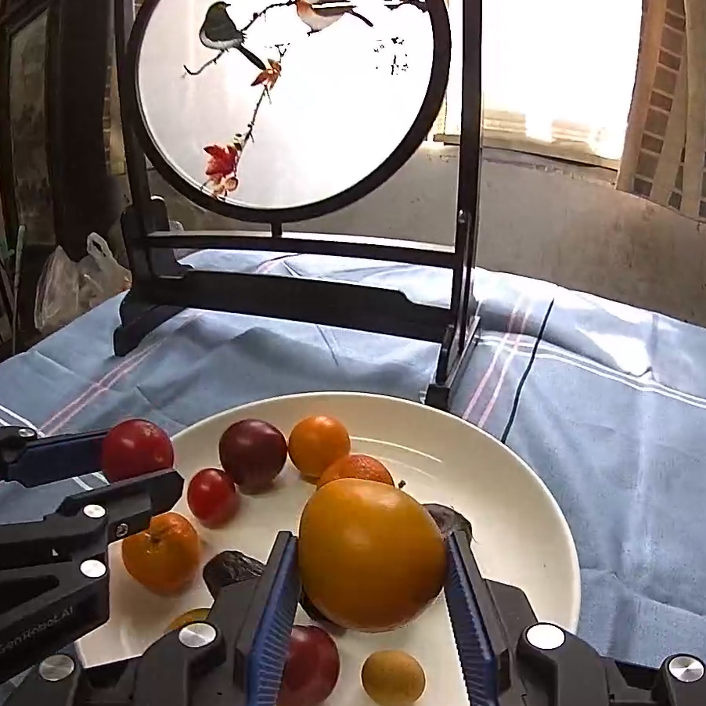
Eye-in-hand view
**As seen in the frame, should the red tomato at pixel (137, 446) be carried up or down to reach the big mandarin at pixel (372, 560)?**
down

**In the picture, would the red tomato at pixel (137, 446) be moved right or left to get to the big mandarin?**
right

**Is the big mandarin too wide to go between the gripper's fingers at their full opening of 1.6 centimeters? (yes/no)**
yes

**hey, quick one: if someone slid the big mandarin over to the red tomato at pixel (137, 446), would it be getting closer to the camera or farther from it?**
farther

